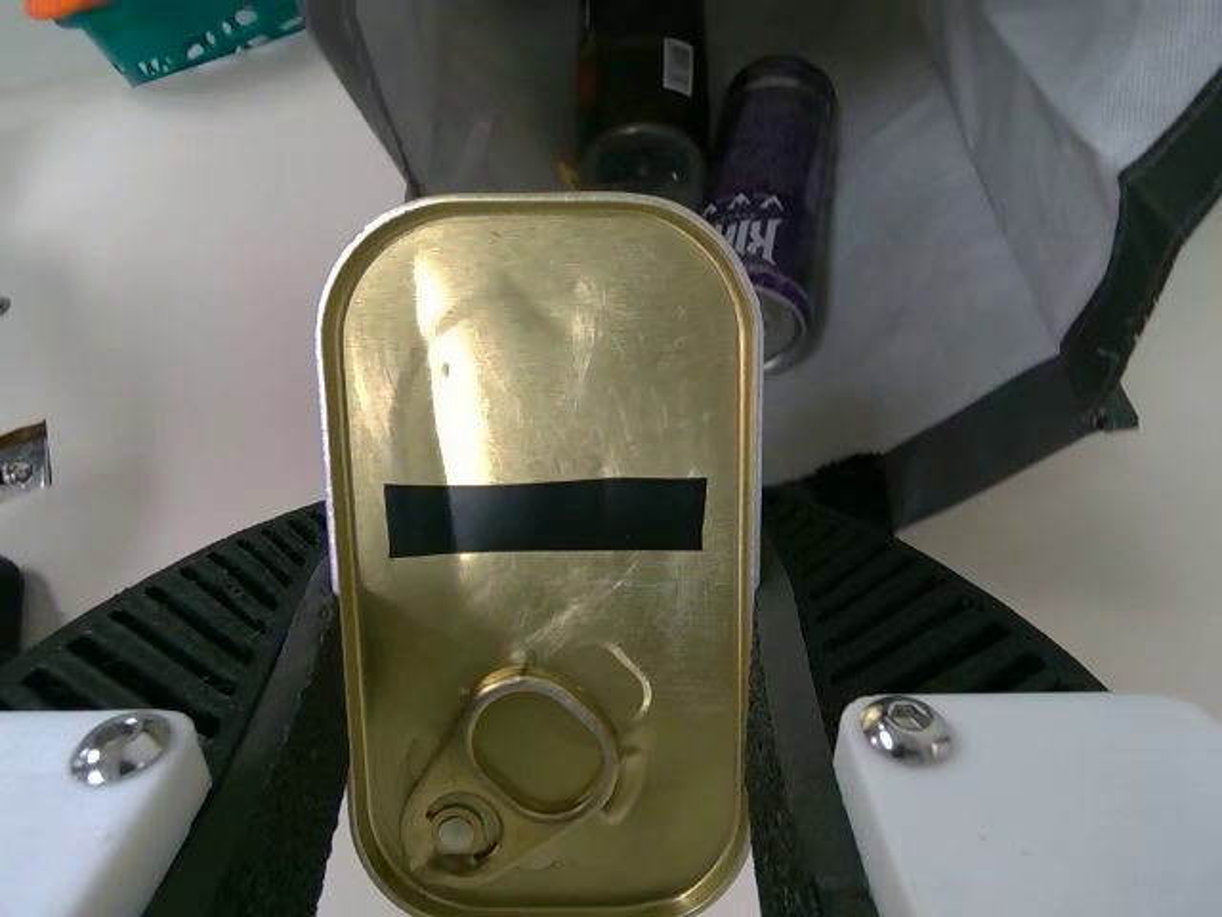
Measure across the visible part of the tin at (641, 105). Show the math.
Physical size ≈ 5.9 cm
Opposite edges: (579, 105), (707, 105)
Apparent size = 707 - 579 = 128 px
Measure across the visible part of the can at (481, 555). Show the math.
Physical size ≈ 5.2 cm
Opposite edges: (333, 555), (755, 555)
Apparent size = 755 - 333 = 422 px
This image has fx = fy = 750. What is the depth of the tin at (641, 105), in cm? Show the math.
Distance from the camera = focal length × physical size / apparent size = 750 × 5.9 / 128 = 34.6 cm
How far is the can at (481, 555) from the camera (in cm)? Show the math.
Distance from the camera = focal length × physical size / apparent size = 750 × 5.2 / 422 = 9.2 cm
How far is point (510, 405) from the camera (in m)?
0.091
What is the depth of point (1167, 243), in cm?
18.1
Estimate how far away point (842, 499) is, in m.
0.278
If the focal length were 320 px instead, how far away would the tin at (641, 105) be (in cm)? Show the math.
Distance from the camera = focal length × physical size / apparent size = 320 × 5.9 / 128 = 14.8 cm
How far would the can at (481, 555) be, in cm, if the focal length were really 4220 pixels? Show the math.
Distance from the camera = focal length × physical size / apparent size = 4220 × 5.2 / 422 = 52.0 cm
